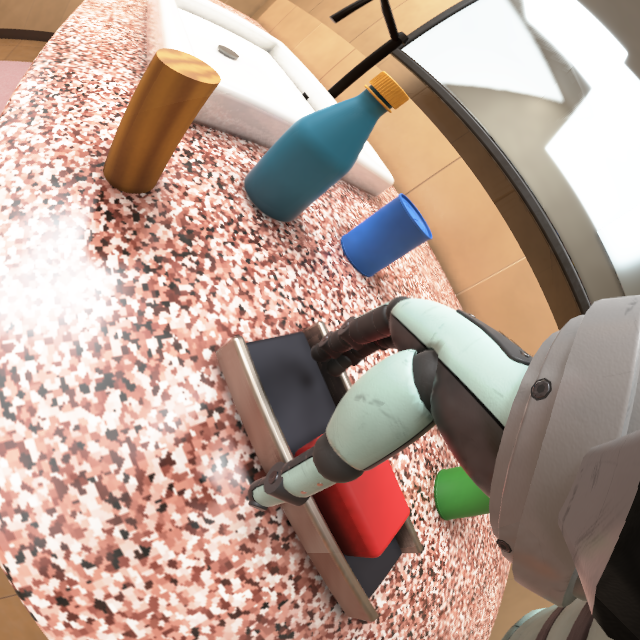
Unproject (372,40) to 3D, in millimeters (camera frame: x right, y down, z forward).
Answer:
(272, -1448, 1039)

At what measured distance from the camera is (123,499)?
9.2 cm

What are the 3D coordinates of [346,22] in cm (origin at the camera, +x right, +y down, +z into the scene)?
(15.3, -171.6, 109.4)

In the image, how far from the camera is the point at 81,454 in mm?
88

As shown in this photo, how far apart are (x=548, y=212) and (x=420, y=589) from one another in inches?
36.46

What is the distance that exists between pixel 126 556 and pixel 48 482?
0.045 metres

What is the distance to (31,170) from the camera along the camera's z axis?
0.104 m

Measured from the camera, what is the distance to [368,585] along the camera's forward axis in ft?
0.471

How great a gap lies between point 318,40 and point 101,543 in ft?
4.665

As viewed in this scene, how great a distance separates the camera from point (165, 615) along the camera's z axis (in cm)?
7.2

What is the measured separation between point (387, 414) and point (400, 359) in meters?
0.015

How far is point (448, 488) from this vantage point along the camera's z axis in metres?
0.250

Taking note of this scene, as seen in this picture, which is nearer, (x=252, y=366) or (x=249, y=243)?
(x=252, y=366)

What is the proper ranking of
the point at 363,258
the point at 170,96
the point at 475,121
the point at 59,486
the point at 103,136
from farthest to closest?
the point at 475,121 > the point at 363,258 > the point at 103,136 > the point at 170,96 > the point at 59,486

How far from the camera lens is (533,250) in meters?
0.836

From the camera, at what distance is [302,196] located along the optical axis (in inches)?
9.48

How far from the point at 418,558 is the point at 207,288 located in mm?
286

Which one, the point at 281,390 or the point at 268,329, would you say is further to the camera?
the point at 268,329

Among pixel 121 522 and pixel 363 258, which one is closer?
pixel 121 522

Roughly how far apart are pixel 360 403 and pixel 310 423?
111 mm

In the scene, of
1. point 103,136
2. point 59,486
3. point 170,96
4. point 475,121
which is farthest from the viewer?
point 475,121

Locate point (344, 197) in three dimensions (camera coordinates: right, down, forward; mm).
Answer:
(37, -186, 425)

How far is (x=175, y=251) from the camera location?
17.1 cm
